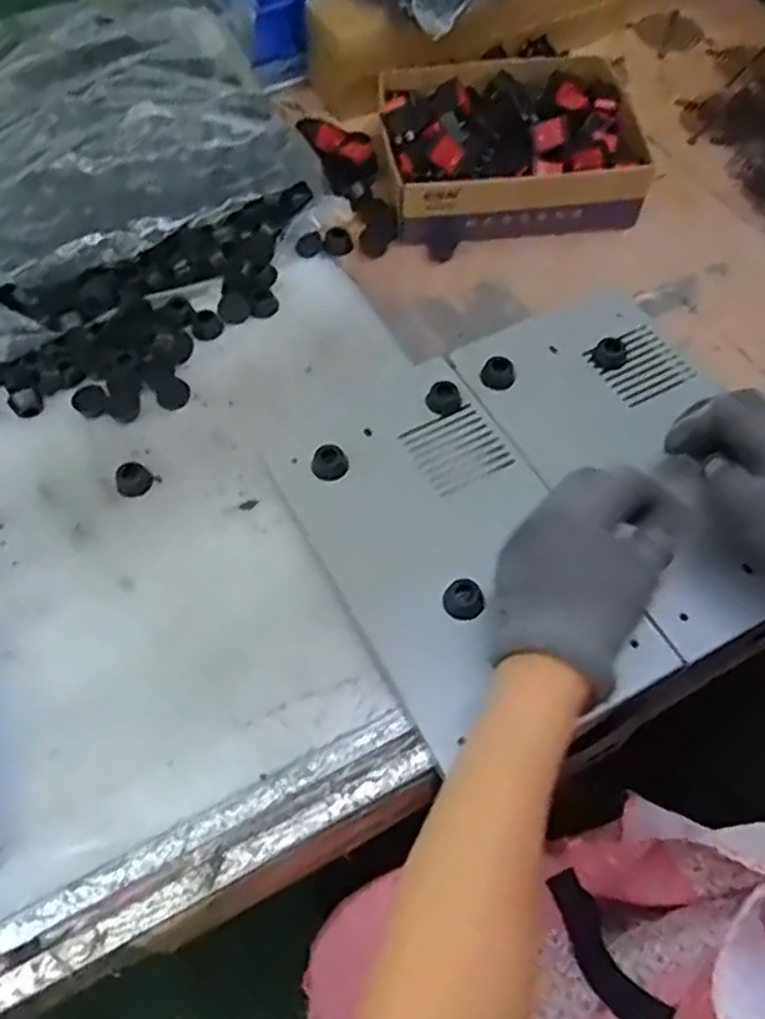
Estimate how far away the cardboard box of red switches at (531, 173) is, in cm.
67.1
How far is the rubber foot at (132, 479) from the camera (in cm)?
54.5
